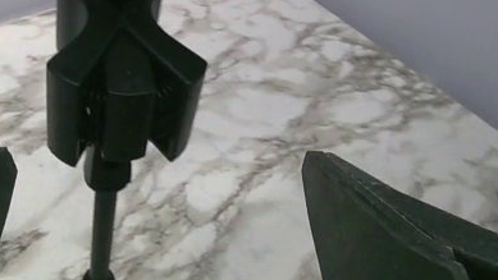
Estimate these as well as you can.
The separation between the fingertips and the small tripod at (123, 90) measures 26mm.
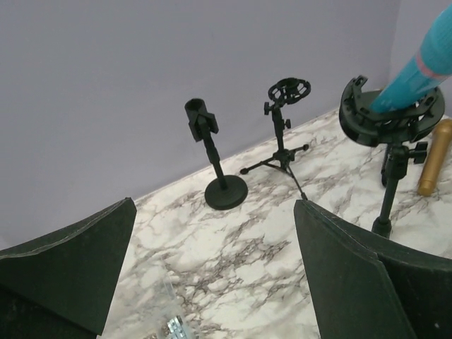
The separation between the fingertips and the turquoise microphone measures 202mm.
